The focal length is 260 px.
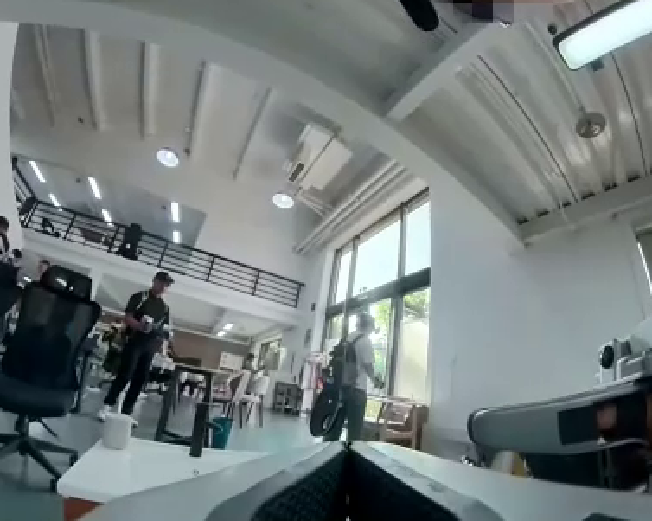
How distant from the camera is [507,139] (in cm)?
175.9

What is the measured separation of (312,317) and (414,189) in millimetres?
3973

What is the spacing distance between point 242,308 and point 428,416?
537.4cm

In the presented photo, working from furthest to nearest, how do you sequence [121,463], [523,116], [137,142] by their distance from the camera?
[137,142]
[523,116]
[121,463]

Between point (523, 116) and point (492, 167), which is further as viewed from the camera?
point (492, 167)

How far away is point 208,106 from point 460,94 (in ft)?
19.938

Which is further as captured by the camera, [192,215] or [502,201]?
[192,215]

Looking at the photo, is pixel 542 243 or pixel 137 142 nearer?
pixel 542 243

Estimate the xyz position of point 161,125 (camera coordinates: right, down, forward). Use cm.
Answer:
(-434.4, -376.5, 625.0)

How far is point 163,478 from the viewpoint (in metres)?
0.454

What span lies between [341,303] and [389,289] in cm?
167.6

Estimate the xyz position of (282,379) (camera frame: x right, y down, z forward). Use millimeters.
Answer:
(-1141, 3001, 6089)

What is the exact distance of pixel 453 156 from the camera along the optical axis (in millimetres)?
2026

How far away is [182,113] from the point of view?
19.490ft

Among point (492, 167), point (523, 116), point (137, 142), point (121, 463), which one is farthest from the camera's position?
point (137, 142)

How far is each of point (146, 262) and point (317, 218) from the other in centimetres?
517.4

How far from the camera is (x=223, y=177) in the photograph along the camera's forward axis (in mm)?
7610

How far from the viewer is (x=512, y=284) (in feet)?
8.277

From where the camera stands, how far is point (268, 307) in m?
7.047

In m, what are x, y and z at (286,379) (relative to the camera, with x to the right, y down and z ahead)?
(-1.052, 3.004, 6.097)

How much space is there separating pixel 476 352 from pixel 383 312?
7.794ft

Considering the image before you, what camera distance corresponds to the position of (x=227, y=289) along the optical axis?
261.50 inches

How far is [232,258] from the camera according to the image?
7.191 m
